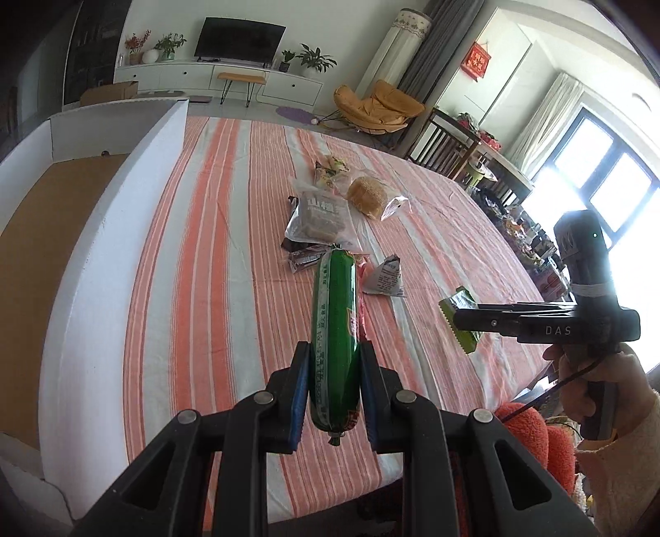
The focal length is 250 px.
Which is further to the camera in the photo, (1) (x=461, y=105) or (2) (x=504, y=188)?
(2) (x=504, y=188)

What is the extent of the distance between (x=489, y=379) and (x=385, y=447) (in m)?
0.327

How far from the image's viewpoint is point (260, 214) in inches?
12.63

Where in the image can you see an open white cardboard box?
(107,231)

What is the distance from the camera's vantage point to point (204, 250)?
0.252 m

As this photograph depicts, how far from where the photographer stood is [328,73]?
2099 millimetres

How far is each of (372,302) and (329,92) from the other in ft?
9.658

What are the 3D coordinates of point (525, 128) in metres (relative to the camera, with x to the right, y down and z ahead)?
(2.564, -2.070, 2.169)

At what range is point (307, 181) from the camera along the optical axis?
41.5 centimetres

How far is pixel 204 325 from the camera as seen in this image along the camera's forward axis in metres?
0.207

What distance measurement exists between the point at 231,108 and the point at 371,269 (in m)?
2.430

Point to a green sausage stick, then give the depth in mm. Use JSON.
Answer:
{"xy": [335, 331], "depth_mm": 116}

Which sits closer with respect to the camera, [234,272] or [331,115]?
[234,272]

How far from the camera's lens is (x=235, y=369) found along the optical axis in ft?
0.642

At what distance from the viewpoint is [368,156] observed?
617 mm

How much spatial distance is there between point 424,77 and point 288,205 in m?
2.736

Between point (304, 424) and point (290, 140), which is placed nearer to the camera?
point (304, 424)

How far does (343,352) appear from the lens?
0.109 metres

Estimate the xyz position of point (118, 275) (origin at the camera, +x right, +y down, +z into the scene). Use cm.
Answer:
(-17.5, -0.7, 15.2)
